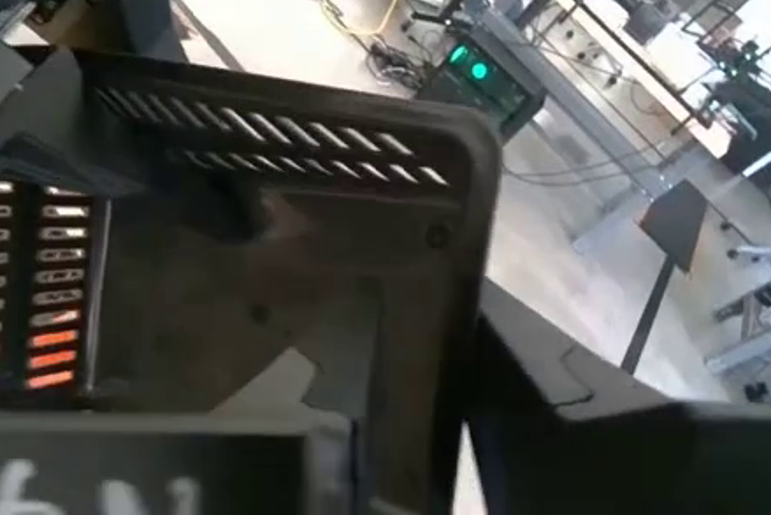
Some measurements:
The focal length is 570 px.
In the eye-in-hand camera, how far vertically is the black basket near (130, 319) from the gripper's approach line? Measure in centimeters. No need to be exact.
down 5
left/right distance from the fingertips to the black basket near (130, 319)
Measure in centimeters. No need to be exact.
left 9
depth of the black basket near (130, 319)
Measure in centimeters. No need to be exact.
19
